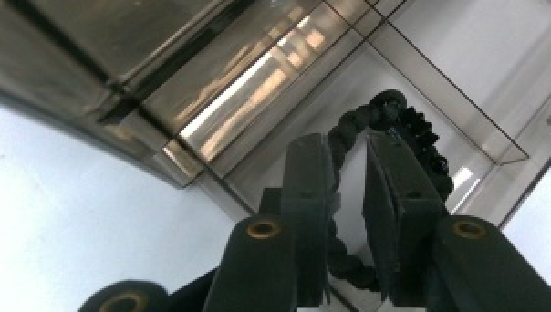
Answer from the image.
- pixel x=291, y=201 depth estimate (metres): 0.072
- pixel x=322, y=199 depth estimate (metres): 0.072
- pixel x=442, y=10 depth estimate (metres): 0.148
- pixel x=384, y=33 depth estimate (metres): 0.145
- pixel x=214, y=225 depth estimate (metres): 0.132
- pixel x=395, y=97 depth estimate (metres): 0.114
